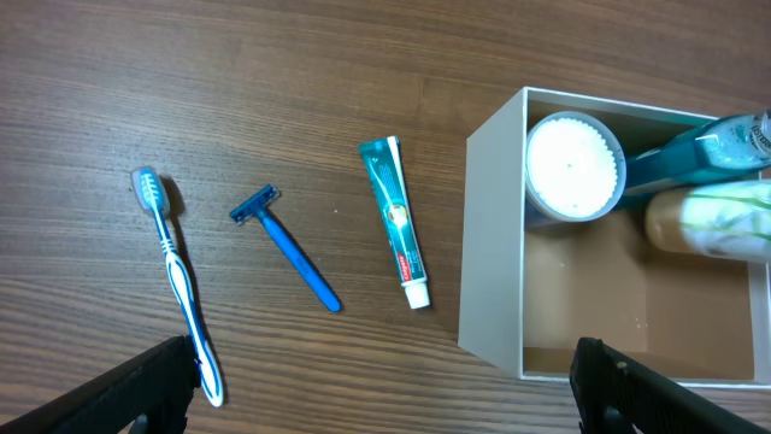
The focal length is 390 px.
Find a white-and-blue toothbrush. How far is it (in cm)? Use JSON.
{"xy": [148, 187], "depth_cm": 28.4}
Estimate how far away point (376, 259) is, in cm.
32.8
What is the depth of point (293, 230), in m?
0.320
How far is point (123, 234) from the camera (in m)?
0.299
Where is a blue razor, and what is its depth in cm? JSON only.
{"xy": [253, 206], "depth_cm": 30.5}
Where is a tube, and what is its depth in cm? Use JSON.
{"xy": [378, 151], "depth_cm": 33.1}
